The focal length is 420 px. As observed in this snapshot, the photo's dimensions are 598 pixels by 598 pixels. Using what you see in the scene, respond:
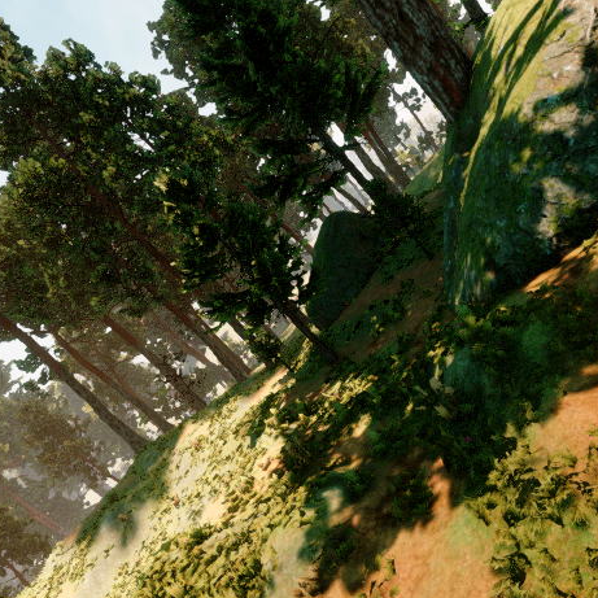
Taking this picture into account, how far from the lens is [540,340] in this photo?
5529 millimetres

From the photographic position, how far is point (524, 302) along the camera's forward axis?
6315 mm

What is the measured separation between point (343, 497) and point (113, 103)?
27.8 m

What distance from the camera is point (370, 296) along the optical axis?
54.6ft

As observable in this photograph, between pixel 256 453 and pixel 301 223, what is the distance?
1267 cm

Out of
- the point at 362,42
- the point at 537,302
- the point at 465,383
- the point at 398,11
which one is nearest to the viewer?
the point at 537,302

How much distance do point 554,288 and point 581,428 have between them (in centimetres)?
271

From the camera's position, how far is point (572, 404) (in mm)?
4265

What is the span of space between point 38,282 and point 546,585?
99.9ft

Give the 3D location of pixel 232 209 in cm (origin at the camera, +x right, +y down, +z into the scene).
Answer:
(-230, -321, 1544)

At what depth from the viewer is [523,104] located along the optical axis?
7.74 m

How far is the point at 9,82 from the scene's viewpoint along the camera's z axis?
1089 inches

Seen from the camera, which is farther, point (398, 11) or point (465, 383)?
point (398, 11)

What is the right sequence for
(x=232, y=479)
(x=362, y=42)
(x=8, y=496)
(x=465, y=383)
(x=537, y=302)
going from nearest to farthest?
(x=537, y=302)
(x=465, y=383)
(x=232, y=479)
(x=362, y=42)
(x=8, y=496)

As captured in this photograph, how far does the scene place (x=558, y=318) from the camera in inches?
219

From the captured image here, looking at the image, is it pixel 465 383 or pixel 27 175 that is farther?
pixel 27 175

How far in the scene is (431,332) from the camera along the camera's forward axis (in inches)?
417

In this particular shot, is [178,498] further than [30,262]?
No

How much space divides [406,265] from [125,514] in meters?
22.2

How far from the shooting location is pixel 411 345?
37.1 feet

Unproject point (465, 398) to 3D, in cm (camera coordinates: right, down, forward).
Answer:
(271, 163, 645)

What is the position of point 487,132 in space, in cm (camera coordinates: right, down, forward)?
(447, -391, 949)

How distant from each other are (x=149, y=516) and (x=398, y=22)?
26278mm
